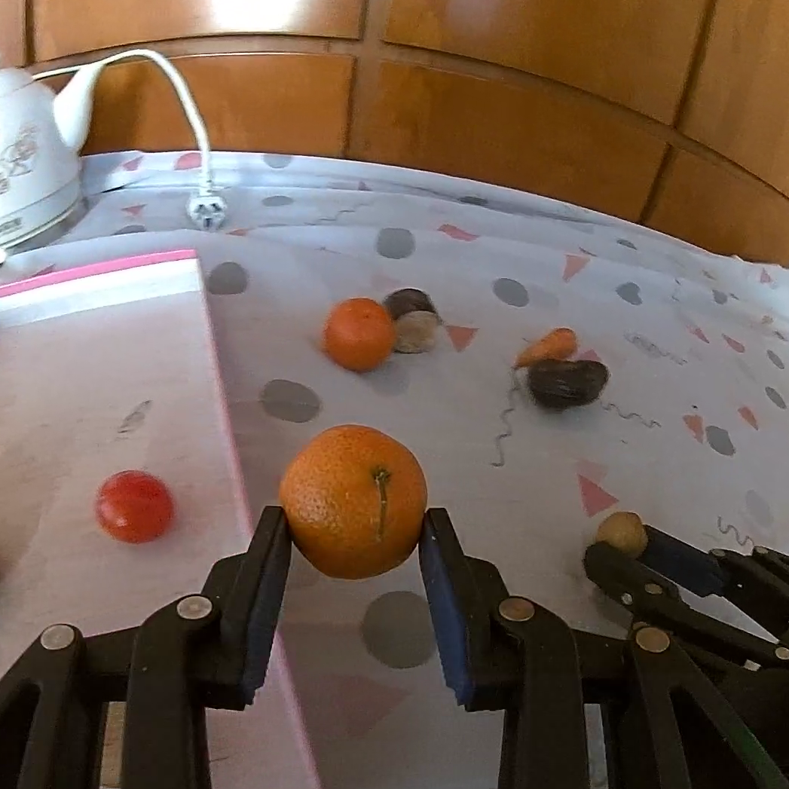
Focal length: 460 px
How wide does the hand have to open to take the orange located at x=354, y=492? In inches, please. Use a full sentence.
Width-wise, the orange located at x=354, y=492 comes in at 1.4 in.
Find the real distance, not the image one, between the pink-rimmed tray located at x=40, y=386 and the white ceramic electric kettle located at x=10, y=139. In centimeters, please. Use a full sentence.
The distance from the pink-rimmed tray located at x=40, y=386 to the white ceramic electric kettle located at x=10, y=139 is 23.4 cm.
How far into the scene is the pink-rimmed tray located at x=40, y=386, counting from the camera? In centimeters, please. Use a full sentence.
The depth of the pink-rimmed tray located at x=40, y=386 is 21.2 cm.
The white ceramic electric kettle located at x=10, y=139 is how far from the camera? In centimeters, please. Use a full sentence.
The range from the camera to the white ceramic electric kettle located at x=10, y=139 is 25.5 cm.
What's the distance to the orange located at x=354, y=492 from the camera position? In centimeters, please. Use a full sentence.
Measured from the camera, the orange located at x=354, y=492 is 10.6 cm away.
